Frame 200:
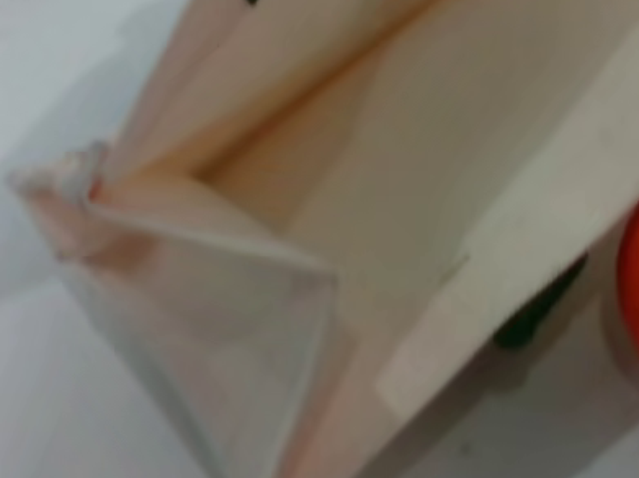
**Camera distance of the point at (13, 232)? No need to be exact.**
From where the picture was taken, the point at (13, 232) is about 449 millimeters away.

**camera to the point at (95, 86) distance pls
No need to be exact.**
The distance from the camera to the point at (95, 86) comes out to 555 millimeters.

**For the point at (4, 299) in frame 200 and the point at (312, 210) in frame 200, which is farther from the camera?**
Comparing how far the point at (4, 299) in frame 200 and the point at (312, 210) in frame 200 are from the camera, the farther is the point at (4, 299) in frame 200.

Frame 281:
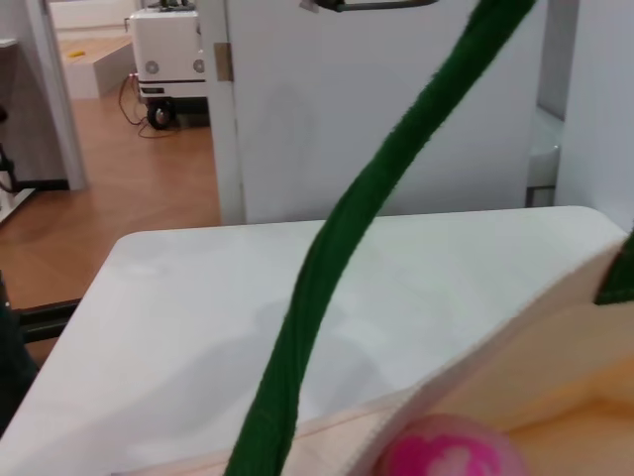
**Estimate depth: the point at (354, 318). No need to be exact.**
Measured from the camera, the point at (354, 318) is 512 millimeters away.

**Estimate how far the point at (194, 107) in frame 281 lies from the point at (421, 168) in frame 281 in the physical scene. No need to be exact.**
The actual distance between the point at (421, 168) in frame 281 and the point at (194, 107) in frame 281 is close to 2557 millimeters.

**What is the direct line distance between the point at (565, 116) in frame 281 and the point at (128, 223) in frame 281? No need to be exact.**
Between the point at (565, 116) in frame 281 and the point at (128, 223) in frame 281, the distance is 1756 millimeters.

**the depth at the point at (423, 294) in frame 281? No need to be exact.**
Along the camera's viewing axis, the point at (423, 294) in frame 281 is 543 millimeters out.

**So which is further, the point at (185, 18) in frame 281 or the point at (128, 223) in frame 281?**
Depth comparison of the point at (185, 18) in frame 281 and the point at (128, 223) in frame 281: the farther is the point at (185, 18) in frame 281.

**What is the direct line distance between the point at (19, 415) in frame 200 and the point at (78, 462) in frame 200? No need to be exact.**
The distance separating the point at (19, 415) in frame 200 and the point at (78, 462) in frame 200 is roughly 40 millimeters.

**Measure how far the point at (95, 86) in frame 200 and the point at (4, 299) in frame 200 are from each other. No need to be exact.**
The 3D distance between the point at (95, 86) in frame 200 and the point at (4, 299) in frame 200 comes to 183 millimeters.

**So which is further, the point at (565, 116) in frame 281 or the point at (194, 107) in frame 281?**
Comparing how far the point at (565, 116) in frame 281 and the point at (194, 107) in frame 281 are from the camera, the farther is the point at (194, 107) in frame 281.

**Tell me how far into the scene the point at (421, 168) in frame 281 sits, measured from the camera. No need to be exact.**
Seen from the camera, the point at (421, 168) in frame 281 lies at a depth of 710 millimeters.

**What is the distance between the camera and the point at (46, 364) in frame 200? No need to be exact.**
The camera sees the point at (46, 364) in frame 200 at a depth of 363 millimeters.

